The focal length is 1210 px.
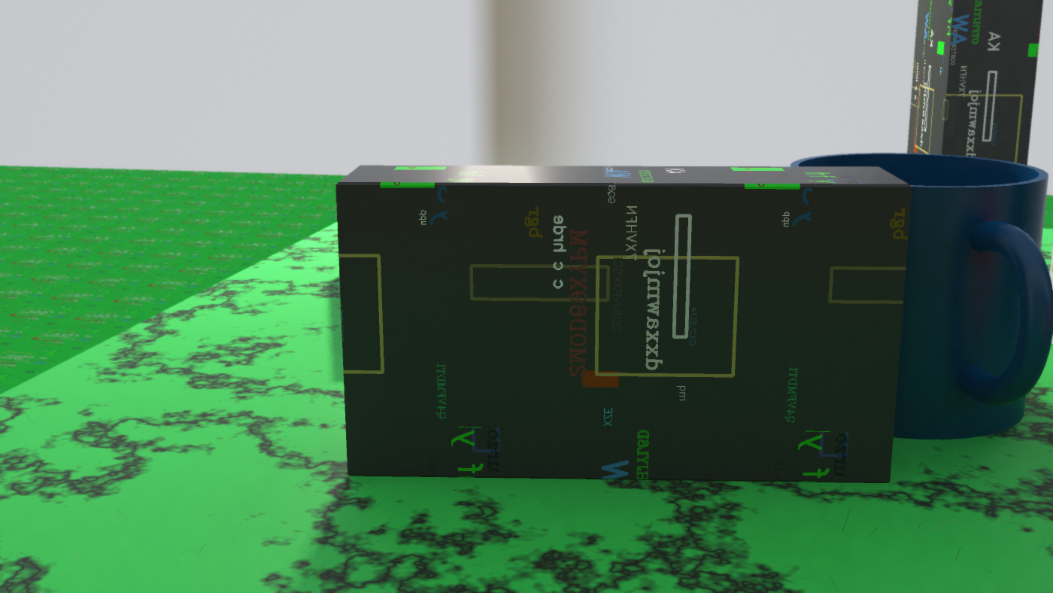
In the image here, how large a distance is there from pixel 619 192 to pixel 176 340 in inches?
10.37

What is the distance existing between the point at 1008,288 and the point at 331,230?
48.3 centimetres

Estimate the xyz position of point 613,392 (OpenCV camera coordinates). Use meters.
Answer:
(0.027, 0.030, 0.380)

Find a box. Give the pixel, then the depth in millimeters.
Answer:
[622, 321], 374 millimeters

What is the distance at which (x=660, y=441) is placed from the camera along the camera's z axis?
0.38 metres

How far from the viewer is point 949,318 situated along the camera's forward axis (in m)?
0.41

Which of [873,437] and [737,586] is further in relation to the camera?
[873,437]

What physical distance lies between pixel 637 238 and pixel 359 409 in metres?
0.10

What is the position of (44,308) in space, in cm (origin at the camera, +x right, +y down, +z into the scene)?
(-123.5, 3.0, 310.6)

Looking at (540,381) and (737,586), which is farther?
(540,381)

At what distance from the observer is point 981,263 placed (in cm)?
40.7

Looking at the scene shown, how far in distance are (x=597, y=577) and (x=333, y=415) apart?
0.514 ft

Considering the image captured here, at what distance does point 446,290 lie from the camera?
1.227 ft

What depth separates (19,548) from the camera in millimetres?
340

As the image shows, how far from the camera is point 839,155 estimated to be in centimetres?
48.0

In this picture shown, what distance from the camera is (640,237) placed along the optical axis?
367 mm

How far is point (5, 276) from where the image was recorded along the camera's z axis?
11.338ft
